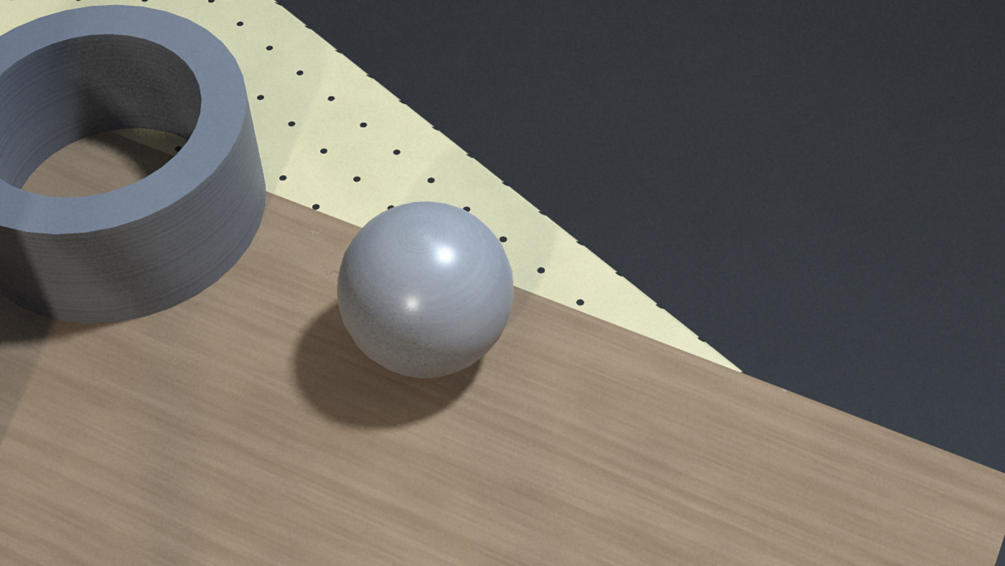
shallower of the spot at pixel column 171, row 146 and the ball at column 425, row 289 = ball at column 425, row 289
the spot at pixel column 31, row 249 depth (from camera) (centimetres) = 47.5
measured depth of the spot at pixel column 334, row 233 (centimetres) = 52.7
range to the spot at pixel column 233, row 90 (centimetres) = 50.4
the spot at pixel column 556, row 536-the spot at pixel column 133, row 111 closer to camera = spot at pixel column 556, row 536
